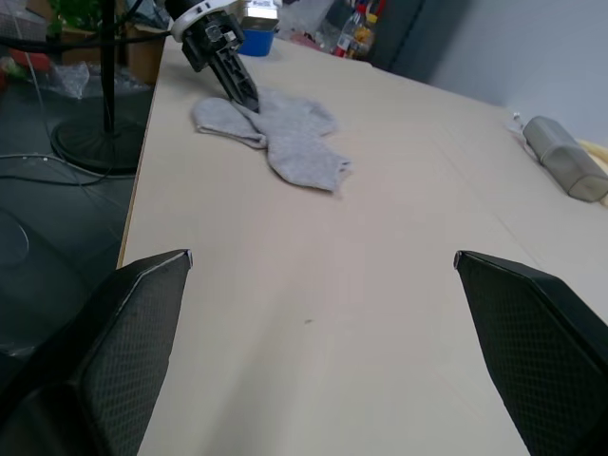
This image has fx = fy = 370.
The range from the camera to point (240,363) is 194 millimetres.
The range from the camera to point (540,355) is 66 millimetres.
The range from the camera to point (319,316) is 231 millimetres.
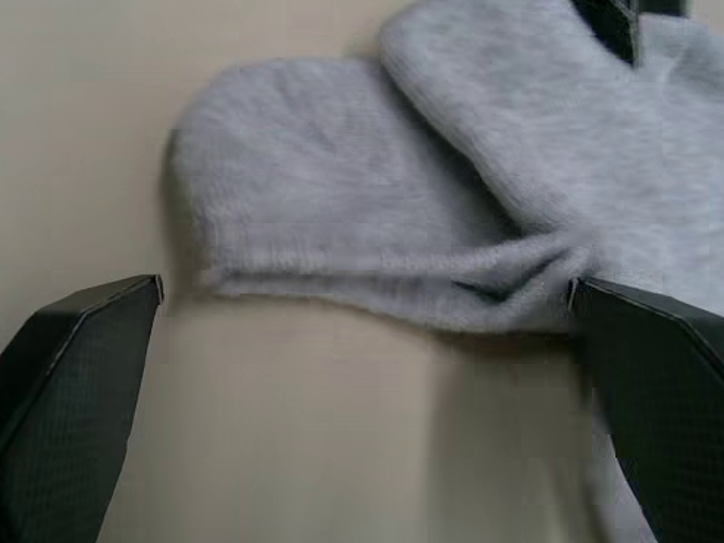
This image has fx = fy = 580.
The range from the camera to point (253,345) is 104 millimetres.
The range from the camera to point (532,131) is 125 millimetres.
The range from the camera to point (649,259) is 117 millimetres.
